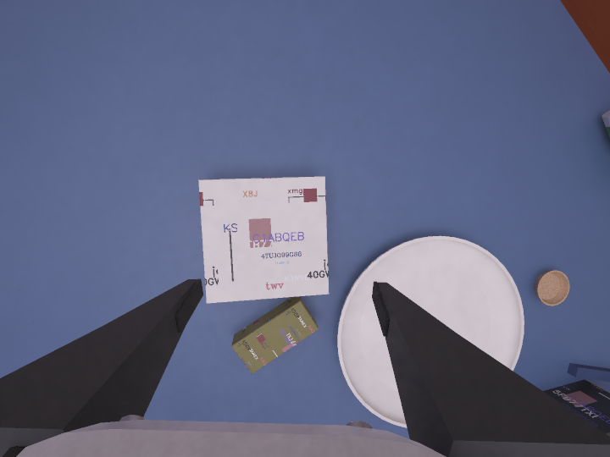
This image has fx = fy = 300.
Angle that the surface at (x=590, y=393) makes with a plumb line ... 0°
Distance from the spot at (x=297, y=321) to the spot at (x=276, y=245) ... 103 millimeters
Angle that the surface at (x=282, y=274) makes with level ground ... 0°
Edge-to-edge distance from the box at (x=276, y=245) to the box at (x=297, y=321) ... 10 millimeters
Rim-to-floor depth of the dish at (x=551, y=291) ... 10 millimeters
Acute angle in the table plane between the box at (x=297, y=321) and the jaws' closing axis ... 33°
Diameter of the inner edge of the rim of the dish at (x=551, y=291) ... 49 millimeters
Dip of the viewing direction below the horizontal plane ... 82°
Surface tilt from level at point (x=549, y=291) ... 0°
